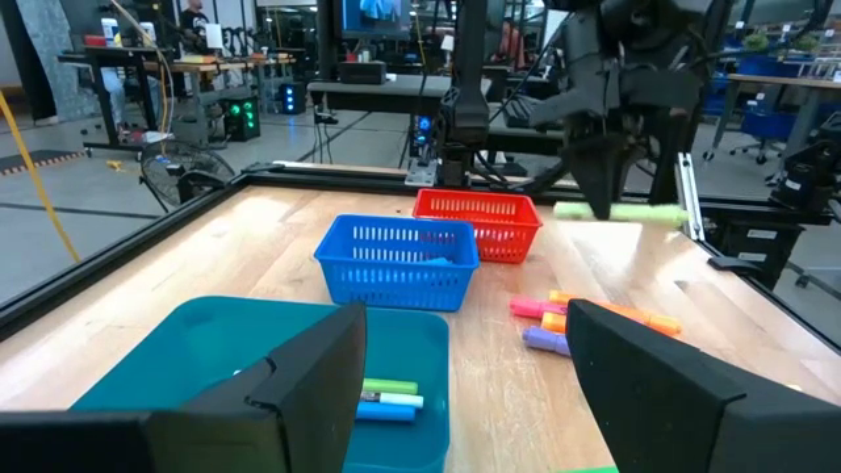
Q1. In the gripper's frame of reference, is the teal bin at (220, 333) up or down from the jaws' axis, and how much?
A) down: 11.6 centimetres
B) up: 11.6 centimetres
A1. A

Q2. how far do the fingers have to go forward to get to the blue marker at (372, 411)
A) 13.6 centimetres
B) 21.5 centimetres
A2. A

Q3. If the gripper moves 9 centimetres in the direction it points, is it still short of the teal bin at (220, 333), or not?
A) Yes
B) No
A3. A

Q4. side-to-side offset of the teal bin at (220, 333) from fingertips
A) left: 16.2 centimetres
B) right: 16.2 centimetres
A4. A

Q5. Which way is the blue marker at (372, 411), left or right of the gripper jaws?
A) left
B) right
A5. A

